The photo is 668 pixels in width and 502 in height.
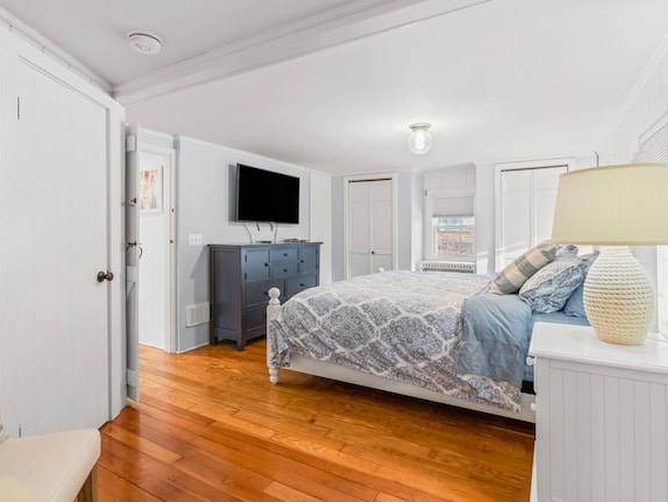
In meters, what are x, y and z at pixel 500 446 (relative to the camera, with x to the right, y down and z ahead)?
(0.93, 1.09, 2.06)

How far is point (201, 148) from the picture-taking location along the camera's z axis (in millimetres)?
4093

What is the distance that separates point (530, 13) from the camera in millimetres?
1736

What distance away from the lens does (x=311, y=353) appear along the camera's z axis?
273 cm

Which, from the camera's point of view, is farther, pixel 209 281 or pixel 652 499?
pixel 209 281

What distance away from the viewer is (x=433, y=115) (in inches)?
126

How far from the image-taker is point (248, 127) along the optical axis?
3585 mm

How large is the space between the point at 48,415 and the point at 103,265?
83cm

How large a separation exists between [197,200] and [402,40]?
111 inches

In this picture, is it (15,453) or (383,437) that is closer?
(15,453)

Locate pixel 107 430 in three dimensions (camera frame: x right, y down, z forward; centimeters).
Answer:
(-136, 108, 228)

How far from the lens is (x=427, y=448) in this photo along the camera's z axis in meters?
2.05

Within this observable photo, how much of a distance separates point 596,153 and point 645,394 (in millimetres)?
4202

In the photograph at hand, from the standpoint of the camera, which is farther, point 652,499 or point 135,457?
point 135,457

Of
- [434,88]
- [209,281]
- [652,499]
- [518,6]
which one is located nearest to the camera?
[652,499]

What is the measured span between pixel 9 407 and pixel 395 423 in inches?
77.0

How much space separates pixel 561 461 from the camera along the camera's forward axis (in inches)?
51.4

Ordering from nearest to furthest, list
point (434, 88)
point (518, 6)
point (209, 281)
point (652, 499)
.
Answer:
point (652, 499) → point (518, 6) → point (434, 88) → point (209, 281)

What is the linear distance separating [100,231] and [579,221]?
2441mm

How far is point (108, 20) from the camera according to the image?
6.10ft

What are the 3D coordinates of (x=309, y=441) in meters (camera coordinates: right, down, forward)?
(-0.14, 1.08, 2.13)

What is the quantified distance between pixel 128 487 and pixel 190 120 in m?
2.80

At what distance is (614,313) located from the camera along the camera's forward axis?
1.34 meters
